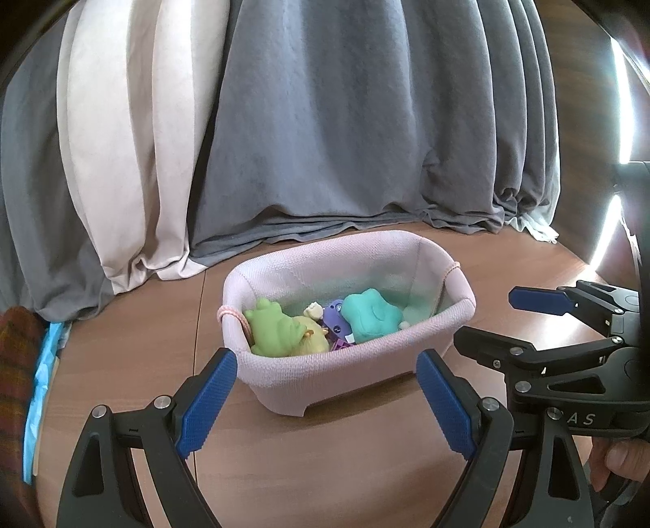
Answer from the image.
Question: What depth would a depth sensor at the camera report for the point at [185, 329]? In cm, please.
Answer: 33.8

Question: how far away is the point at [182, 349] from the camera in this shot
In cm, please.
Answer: 30.6

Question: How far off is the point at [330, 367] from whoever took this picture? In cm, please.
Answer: 16.7

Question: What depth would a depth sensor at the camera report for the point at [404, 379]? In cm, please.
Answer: 26.2

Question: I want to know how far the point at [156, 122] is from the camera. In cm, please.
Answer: 25.0

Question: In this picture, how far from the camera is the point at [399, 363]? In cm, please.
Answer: 20.8

